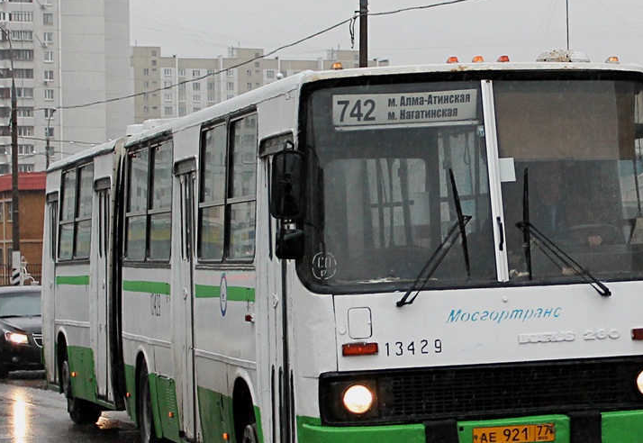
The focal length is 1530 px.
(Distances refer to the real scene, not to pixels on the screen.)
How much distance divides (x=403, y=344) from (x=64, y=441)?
841cm

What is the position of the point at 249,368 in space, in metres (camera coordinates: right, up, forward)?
(-0.47, -0.95, 9.87)

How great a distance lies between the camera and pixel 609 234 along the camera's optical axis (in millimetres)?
8718

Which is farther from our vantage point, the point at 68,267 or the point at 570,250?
the point at 68,267

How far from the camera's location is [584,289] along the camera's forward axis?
337 inches

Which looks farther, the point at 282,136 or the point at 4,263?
the point at 4,263

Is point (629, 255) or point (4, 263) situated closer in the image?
point (629, 255)

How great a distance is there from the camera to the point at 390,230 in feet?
27.9

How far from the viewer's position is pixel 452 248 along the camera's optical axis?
851cm

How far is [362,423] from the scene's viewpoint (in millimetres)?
8288

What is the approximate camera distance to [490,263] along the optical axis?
8531 mm

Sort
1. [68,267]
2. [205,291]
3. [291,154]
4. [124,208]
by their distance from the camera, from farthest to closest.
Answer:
[68,267] > [124,208] > [205,291] > [291,154]

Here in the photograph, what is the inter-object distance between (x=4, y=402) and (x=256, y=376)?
40.2 ft

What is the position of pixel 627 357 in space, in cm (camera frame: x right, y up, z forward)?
(172, -77, 856)

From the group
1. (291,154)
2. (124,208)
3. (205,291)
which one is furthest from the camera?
(124,208)

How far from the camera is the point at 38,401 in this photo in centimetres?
2131

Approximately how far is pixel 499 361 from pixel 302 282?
1.18 metres

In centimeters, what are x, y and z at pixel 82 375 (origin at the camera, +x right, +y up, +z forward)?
(-263, -169, 1687)

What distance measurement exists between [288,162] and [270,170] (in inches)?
25.5

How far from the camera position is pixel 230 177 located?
417 inches

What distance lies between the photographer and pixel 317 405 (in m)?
8.38

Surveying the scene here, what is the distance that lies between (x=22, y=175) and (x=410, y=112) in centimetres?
6280

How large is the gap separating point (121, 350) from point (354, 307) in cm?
697
